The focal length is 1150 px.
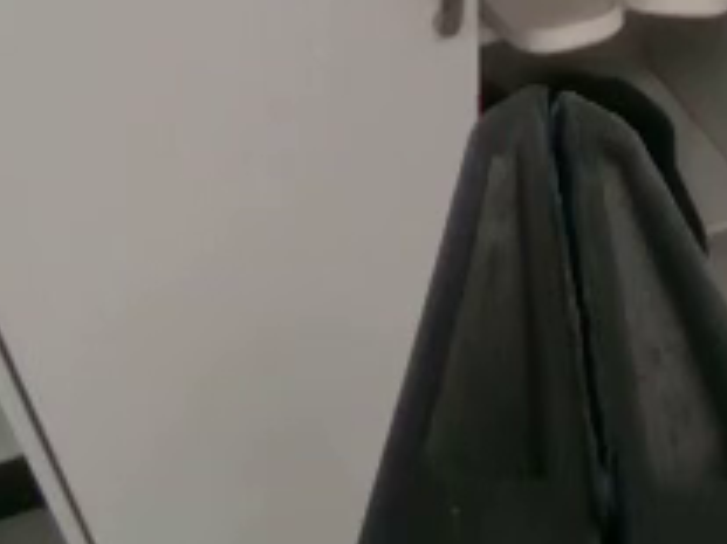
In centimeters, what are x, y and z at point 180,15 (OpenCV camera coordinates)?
(-8.2, -11.7, 52.5)

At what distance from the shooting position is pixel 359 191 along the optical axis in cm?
62.5

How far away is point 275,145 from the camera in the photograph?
1.932 ft

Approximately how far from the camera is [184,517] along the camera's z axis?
77.7cm

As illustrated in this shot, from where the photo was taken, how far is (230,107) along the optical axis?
1.853ft

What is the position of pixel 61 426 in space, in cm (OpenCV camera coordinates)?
(-17.1, 8.6, 68.5)

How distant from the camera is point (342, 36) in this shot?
55.6cm

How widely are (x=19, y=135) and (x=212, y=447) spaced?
267mm

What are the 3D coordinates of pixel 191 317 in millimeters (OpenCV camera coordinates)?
(-94, 24, 655)

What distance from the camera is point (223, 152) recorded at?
584 millimetres

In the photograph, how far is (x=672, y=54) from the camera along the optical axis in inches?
35.34

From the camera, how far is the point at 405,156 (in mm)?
616

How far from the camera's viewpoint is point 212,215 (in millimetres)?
609
